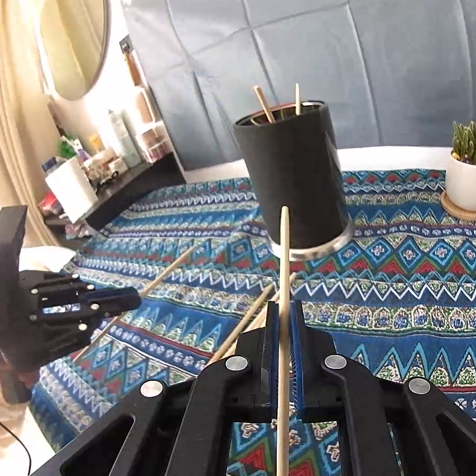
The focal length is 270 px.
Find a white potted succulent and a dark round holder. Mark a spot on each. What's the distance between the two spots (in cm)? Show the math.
White potted succulent: at (473, 165), depth ≈ 25.5 cm
Dark round holder: at (290, 155), depth ≈ 25.7 cm
Gap in the image plane ≈ 21.9 cm
Depth gap = 25.7 - 25.5 = 0.2 cm
Distance = √(gap in the image plane² + depth gap²) = √(21.9² + 0.2²) = 21.9 cm
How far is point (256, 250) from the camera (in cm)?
36.6
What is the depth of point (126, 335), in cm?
29.5
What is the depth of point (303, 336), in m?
0.097
